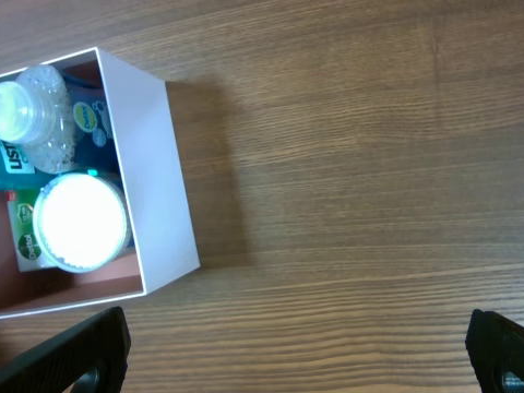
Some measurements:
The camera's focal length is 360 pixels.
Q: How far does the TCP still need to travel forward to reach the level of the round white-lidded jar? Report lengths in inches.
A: 7.0
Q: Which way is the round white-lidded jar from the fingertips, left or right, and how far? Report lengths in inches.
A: left: 7.2
